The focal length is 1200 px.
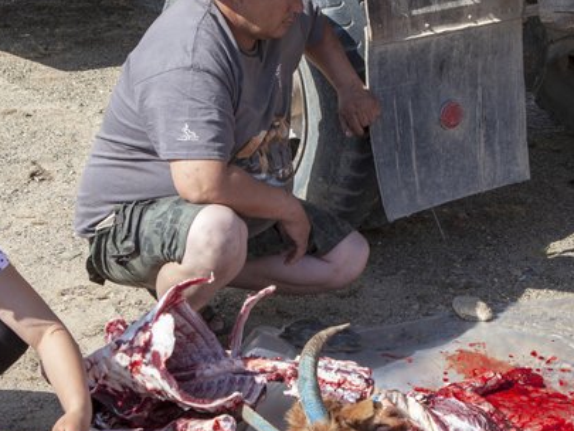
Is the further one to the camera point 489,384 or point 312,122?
point 312,122

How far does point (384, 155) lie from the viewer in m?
4.02

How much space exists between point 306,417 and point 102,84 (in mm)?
4055

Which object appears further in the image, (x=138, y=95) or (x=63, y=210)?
(x=63, y=210)

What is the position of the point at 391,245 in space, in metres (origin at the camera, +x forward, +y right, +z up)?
(4.64, 0.41, -0.12)

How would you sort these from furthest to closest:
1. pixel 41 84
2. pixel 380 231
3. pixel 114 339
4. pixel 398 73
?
pixel 41 84, pixel 380 231, pixel 398 73, pixel 114 339

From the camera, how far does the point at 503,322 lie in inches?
154

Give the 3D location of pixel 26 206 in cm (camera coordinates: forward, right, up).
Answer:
(505, -107, 4)

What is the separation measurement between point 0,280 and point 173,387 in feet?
1.70

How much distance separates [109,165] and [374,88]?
35.2 inches

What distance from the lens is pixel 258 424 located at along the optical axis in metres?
3.10

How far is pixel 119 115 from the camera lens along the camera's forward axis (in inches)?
144

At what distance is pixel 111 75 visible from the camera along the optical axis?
687cm

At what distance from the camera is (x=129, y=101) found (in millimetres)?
3621

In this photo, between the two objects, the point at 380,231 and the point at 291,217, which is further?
the point at 380,231

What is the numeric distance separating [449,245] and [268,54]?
50.9 inches

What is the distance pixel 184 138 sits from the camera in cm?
338

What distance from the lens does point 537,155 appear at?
5.61 m

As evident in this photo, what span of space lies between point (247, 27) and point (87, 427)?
4.27ft

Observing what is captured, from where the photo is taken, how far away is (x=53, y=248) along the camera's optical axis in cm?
464

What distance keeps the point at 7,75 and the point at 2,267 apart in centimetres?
400

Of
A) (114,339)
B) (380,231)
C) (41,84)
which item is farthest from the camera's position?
(41,84)

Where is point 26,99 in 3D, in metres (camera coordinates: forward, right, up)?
(6.46, -1.37, 0.61)
